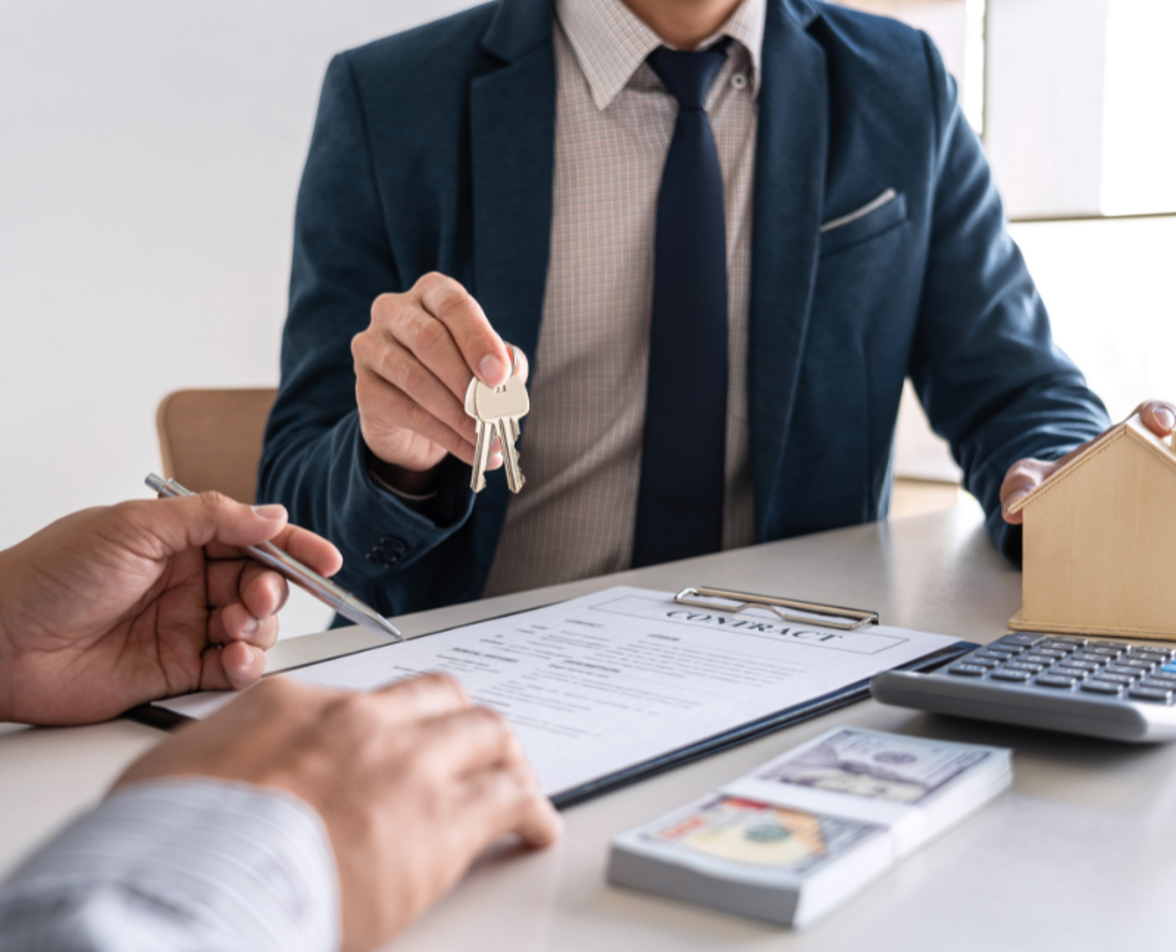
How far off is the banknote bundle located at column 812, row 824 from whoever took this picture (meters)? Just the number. 0.543
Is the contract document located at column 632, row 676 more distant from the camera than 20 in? yes
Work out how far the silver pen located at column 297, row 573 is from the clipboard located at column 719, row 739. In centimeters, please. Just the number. 22.1
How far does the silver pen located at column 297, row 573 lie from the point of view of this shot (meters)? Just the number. 0.741
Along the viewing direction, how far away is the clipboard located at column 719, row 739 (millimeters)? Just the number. 635
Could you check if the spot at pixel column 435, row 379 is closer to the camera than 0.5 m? no
